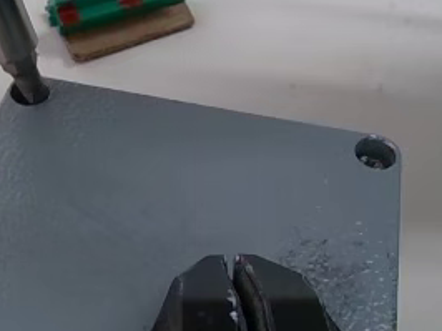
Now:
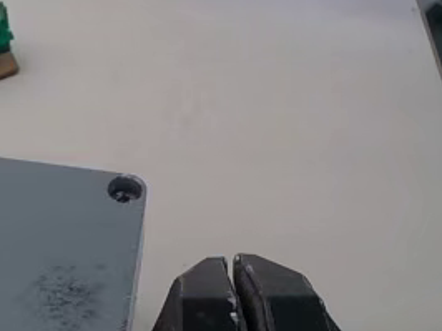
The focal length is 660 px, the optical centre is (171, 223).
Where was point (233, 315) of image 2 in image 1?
on the gripper
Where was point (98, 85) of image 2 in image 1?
[280, 43]
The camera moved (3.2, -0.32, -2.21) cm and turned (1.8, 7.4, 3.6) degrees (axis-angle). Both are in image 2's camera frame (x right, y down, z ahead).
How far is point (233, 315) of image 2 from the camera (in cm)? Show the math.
In image 1: it moves with the camera, so can't triangulate
Depth by eye ≈ 7.5 cm
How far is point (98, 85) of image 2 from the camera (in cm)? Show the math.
In image 1: (280, 43)
Lens distortion: small
Without the rotation = (280, 43) rotated by (-1.8, -7.4, -3.6) degrees = (183, 63)
Disparity in x = 183 − 98 = 85 px
Pixels from centre = 183 − 171 = 12 px
Depth = (focal length × move right − pixels from centre × move ahead) / disparity = (660 × 3.2 − 12 × (-2.21)) / 85 = (2112 − (-26.52)) / 85 = 2138.52 / 85 = 25.2 cm
